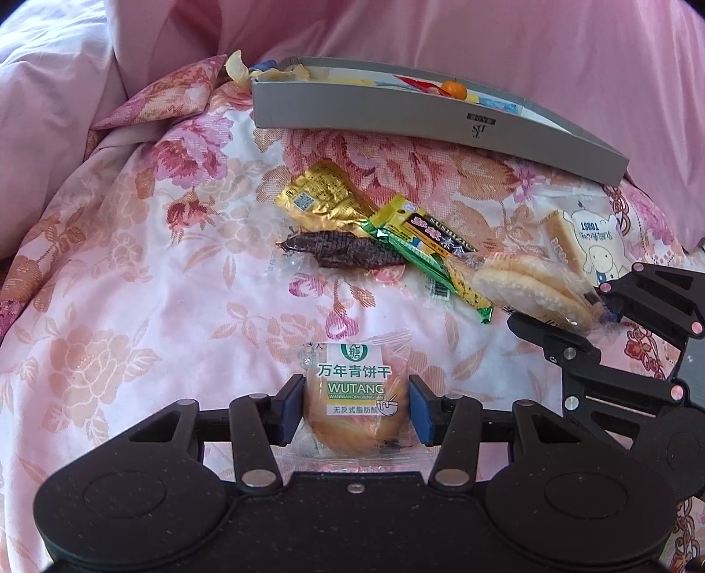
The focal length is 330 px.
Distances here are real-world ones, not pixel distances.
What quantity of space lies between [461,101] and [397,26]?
0.31 metres

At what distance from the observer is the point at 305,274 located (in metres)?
0.22

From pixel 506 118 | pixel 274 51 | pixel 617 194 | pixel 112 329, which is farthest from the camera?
pixel 274 51

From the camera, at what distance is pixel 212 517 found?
4.6cm

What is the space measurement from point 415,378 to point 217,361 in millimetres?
103

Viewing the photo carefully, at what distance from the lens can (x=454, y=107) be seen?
0.20m

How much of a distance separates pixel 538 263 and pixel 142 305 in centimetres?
22.9

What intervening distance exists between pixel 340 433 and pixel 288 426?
0.03 m

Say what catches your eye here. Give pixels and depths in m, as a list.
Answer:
- gold packet (321, 194): 0.240 m
- WUTANG biscuit packet (357, 396): 0.130 m
- dark brown snack (347, 253): 0.214 m
- grey box (419, 118): 0.204 m
- floral quilt (131, 308): 0.180 m
- toast packet (586, 243): 0.223 m

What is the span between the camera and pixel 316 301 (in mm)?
207

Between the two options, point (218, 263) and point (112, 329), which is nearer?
point (112, 329)

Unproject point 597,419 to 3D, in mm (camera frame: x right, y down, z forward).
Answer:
(106, 51, 109)

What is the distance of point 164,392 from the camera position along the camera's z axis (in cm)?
14.5

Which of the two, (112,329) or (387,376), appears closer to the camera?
(387,376)

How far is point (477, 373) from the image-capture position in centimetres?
18.3

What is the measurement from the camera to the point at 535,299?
13.3 cm

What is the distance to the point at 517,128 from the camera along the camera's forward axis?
20.4 centimetres

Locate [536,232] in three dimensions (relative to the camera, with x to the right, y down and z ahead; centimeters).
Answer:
(15.9, -6.2, 25.4)
